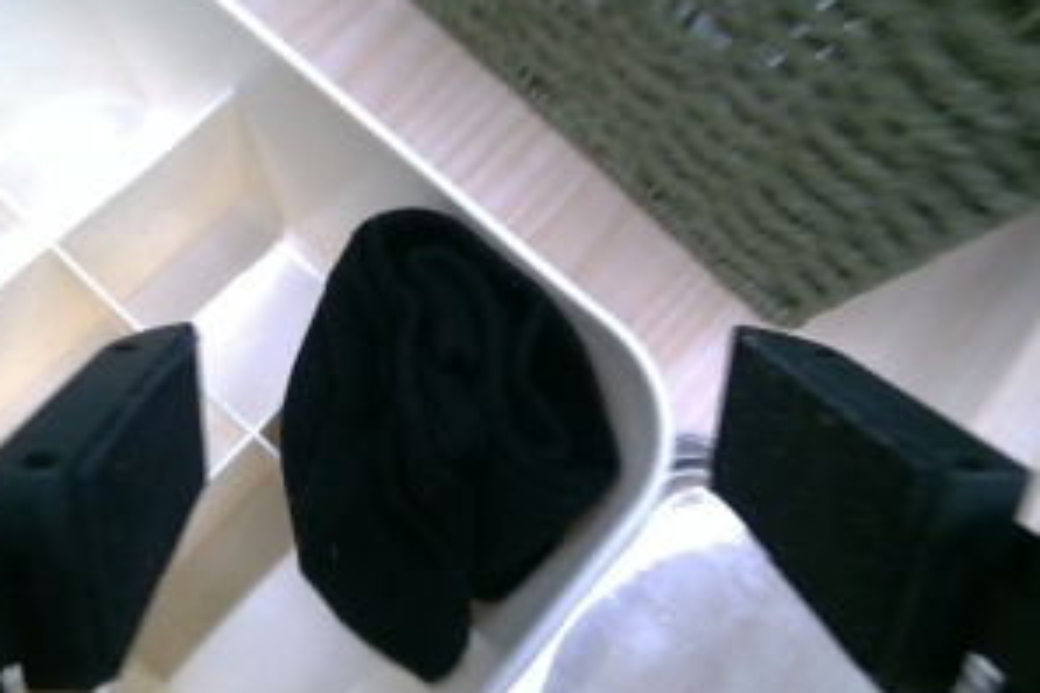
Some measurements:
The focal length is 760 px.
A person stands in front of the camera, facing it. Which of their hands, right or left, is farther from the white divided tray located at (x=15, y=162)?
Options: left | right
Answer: left
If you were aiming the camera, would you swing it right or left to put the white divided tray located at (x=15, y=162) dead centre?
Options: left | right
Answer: left
